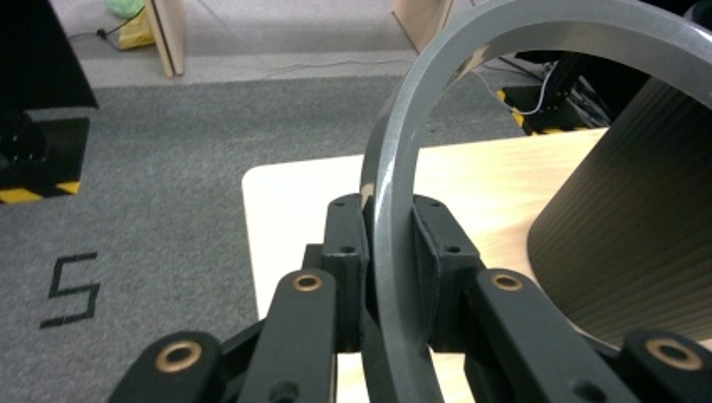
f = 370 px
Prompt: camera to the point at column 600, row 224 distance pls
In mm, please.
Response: 342 millimetres.

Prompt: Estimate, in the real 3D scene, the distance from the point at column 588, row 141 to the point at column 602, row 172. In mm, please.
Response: 317 millimetres.

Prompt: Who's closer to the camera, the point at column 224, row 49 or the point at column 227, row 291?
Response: The point at column 227, row 291.

